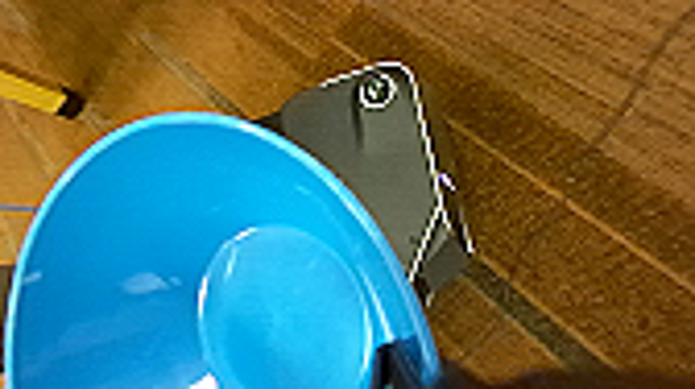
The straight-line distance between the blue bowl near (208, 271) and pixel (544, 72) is 764mm.
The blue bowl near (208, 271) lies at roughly 204mm from the camera.
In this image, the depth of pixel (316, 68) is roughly 952mm.
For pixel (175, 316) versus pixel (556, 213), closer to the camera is pixel (175, 316).
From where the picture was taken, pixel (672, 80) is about 658mm away.
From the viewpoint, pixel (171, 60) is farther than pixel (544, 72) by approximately 428mm.
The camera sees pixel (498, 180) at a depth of 745mm.
